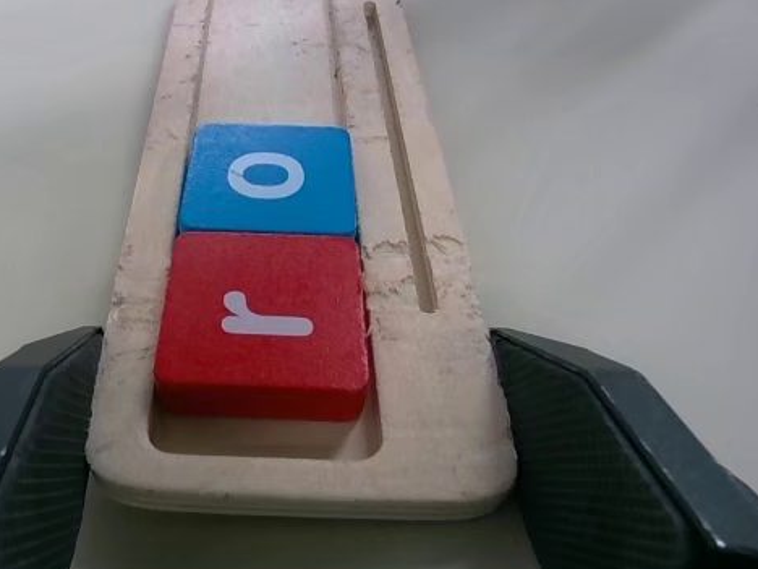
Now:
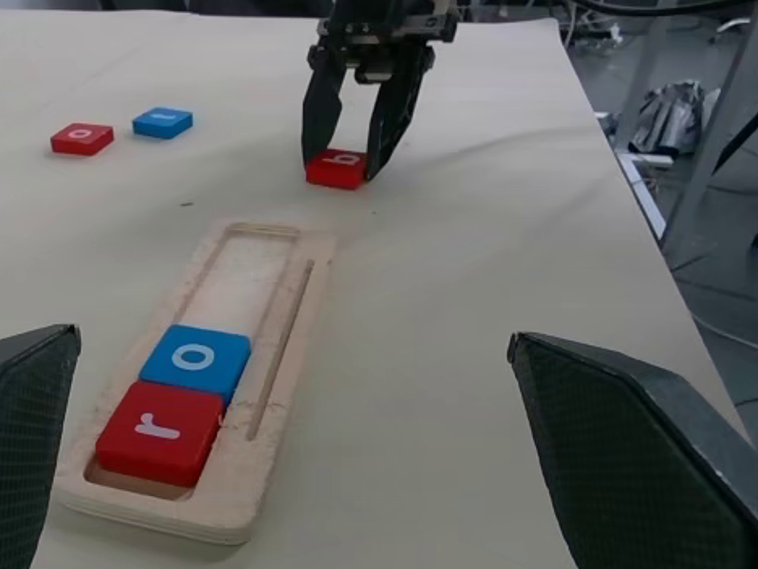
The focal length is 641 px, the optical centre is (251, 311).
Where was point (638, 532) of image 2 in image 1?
on the gripper
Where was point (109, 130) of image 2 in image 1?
out of view
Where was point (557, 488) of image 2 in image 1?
on the gripper
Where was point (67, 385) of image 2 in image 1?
on the gripper
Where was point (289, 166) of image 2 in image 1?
out of view
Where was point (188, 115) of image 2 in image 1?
out of view
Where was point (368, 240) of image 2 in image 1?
out of view
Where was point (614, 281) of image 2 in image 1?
out of view
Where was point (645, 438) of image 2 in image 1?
on the gripper
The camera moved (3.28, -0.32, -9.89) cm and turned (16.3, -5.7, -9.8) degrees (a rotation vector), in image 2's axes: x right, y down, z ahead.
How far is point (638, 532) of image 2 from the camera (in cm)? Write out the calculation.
Match in image 1: it moves with the camera, so can't triangulate
Depth by eye ≈ 7.1 cm
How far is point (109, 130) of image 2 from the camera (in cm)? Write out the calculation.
Match in image 1: out of view, so can't triangulate
Depth by eye ≈ 41.7 cm
